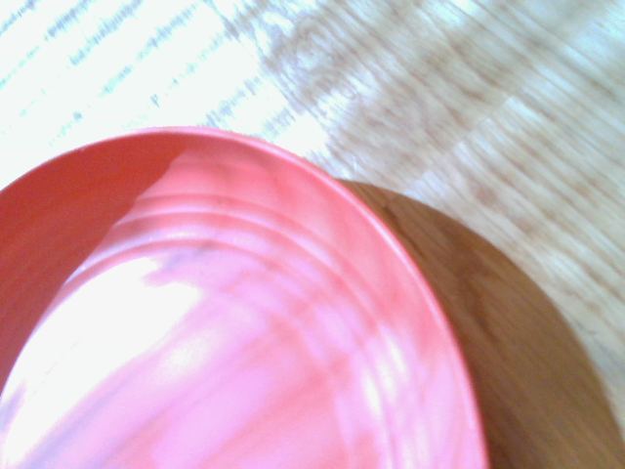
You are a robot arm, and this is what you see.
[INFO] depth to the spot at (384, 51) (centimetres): 18
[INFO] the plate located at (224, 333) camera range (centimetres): 17
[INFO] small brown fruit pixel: small brown fruit not visible
